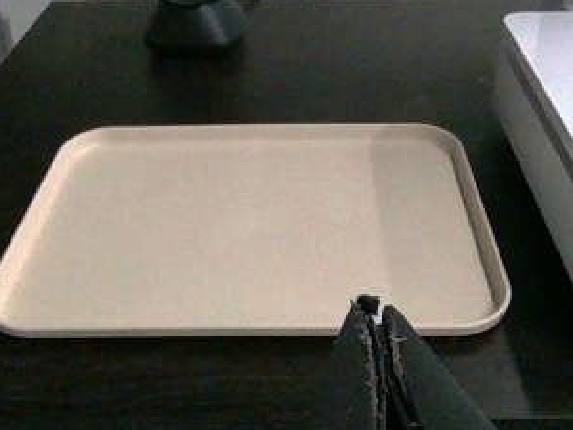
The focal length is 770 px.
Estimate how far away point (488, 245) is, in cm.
47.5
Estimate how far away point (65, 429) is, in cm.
38.6
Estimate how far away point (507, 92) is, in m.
0.57
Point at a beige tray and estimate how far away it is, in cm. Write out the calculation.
Position in the image: (159, 228)
Edges: (18, 230), (489, 230)
Apparent size = 489 - 18 = 471 px
Physical size ≈ 30.4 cm
Depth = focal length * physical size / apparent size = 770 * 30.4 / 471 = 49.7 cm
